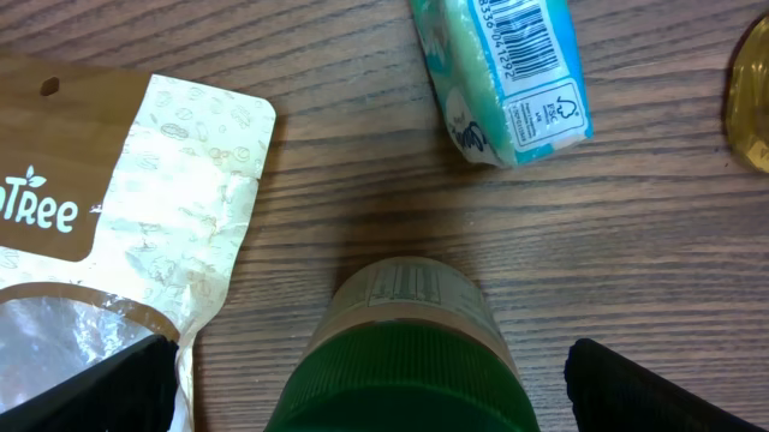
Operator: In image coordinates where y increases downward, which object has the smaller y value: the lid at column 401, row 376 or the yellow bottle at column 749, row 90?
Robot: The yellow bottle.
Operator: If the lid tows the yellow bottle at column 749, row 90 behind it, which way is the pair heading in the image, right or left?
Robot: Left.
Operator: Pulling a blind down over this picture from the top, which disappears first: the lid or the yellow bottle at column 749, row 90?
Robot: The yellow bottle.
Operator: Suppose the gripper grabbed at its current spot and missed the yellow bottle at column 749, row 90; from the camera's view, was the miss to the right or left of the yellow bottle at column 749, row 90?
Robot: Left.
